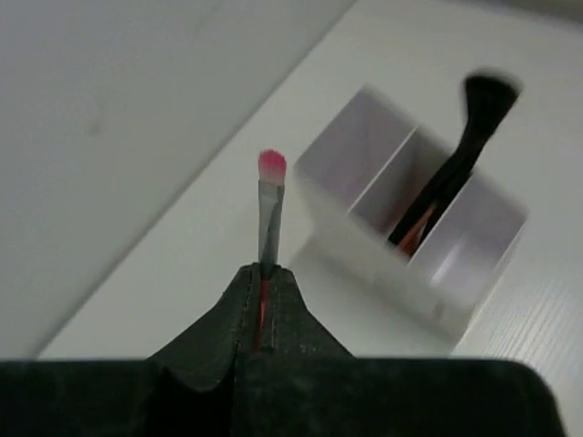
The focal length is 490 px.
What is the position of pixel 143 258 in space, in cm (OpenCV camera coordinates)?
(-15.0, 4.1, 49.8)

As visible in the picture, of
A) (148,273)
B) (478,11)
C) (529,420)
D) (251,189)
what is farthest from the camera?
(478,11)

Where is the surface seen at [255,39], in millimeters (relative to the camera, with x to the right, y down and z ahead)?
(-39, -189, 517)

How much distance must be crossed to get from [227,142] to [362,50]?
0.20 meters

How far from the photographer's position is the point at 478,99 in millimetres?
333

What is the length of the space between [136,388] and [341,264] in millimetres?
407

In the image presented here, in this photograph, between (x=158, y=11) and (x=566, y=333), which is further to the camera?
(x=158, y=11)

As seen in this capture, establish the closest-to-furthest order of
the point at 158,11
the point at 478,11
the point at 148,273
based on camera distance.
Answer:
1. the point at 158,11
2. the point at 148,273
3. the point at 478,11

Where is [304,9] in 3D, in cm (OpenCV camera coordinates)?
(1.4, -24.2, 56.5)

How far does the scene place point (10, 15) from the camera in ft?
1.04

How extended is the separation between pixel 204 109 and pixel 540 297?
14.04 inches

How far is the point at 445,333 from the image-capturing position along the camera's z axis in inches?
15.18

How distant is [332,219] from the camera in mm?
362

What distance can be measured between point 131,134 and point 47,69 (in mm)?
98

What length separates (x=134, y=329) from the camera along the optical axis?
45.6cm

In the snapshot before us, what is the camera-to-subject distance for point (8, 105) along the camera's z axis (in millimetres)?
340

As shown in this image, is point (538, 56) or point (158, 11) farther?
point (538, 56)

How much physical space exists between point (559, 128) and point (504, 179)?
0.280 ft

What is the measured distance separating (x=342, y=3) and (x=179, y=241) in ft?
1.21

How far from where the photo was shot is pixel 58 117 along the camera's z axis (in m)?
0.37

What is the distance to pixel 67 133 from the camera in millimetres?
386

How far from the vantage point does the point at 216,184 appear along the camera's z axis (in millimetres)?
532

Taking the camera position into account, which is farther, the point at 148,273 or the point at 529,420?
the point at 148,273
